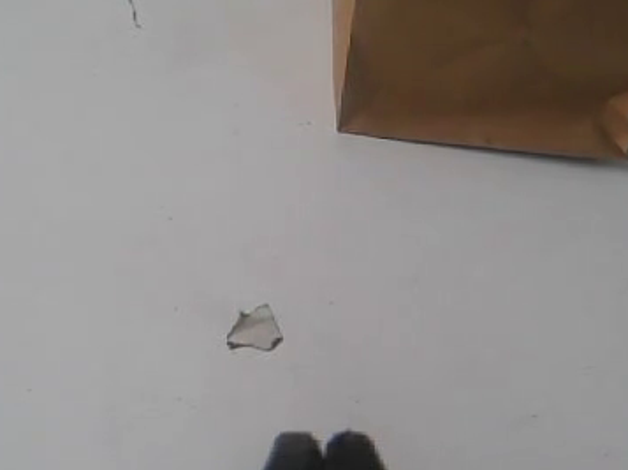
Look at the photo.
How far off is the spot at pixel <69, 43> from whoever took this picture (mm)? 438 mm
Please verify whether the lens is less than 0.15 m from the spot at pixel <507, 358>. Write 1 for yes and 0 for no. 0
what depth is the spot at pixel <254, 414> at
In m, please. 0.306 m
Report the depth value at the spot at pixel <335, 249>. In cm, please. 36.8 cm
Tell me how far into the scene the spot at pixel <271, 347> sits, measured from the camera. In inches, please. 12.9 in
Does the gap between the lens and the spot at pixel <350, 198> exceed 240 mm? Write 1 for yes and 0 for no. 1
